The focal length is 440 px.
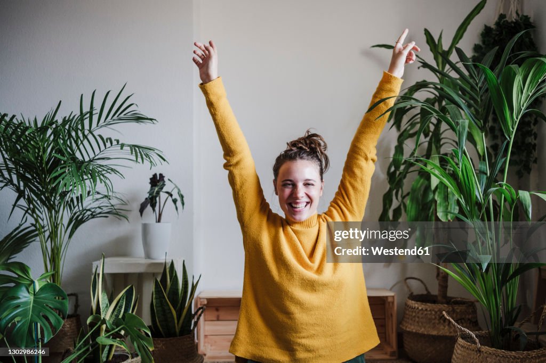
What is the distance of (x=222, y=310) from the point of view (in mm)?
2869

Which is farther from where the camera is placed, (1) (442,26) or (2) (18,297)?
(1) (442,26)

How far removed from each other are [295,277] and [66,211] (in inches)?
77.7

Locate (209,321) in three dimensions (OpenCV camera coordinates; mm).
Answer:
(-410, 912, 2855)

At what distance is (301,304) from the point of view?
4.19 ft

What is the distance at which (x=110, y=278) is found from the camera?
263cm

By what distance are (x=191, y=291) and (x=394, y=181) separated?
1396 mm

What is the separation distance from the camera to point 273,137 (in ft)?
9.84

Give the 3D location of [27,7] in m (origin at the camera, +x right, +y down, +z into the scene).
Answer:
(-1.57, -1.11, 2.81)

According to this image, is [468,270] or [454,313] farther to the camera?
[454,313]

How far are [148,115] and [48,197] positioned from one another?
2.97ft

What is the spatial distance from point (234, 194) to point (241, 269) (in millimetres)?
1648

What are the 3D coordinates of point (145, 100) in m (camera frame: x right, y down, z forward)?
(-0.81, -0.52, 2.80)

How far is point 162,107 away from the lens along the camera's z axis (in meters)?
2.81

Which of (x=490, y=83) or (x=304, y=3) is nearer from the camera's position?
(x=490, y=83)

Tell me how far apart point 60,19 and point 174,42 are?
0.74m

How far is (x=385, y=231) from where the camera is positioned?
2887mm

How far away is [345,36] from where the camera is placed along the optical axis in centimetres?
304

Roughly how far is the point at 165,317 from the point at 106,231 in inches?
33.8

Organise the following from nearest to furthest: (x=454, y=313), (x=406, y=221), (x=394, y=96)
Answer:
1. (x=394, y=96)
2. (x=454, y=313)
3. (x=406, y=221)

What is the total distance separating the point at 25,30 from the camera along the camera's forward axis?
2.80 meters

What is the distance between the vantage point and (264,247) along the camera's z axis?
1.36m

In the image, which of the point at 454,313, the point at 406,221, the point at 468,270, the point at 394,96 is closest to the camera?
the point at 394,96
